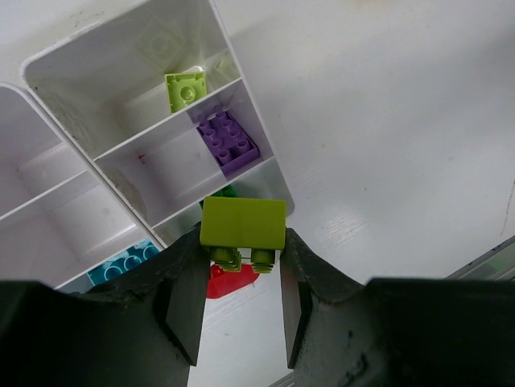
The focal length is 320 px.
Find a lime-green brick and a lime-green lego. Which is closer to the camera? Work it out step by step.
Lime-green brick: pixel (235, 222), depth ≈ 11.9 cm
Lime-green lego: pixel (187, 88), depth ≈ 26.0 cm
Depths: 11.9 < 26.0
Answer: lime-green brick
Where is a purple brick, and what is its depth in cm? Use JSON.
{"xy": [233, 149], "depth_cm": 24.7}
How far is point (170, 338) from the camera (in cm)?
8.0
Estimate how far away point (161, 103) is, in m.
0.274
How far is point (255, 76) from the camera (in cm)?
28.6
